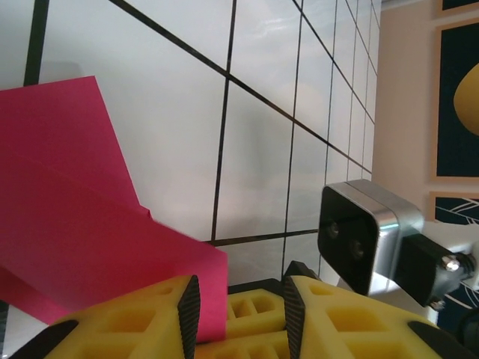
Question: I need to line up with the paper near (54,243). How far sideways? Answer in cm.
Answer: left 5.8

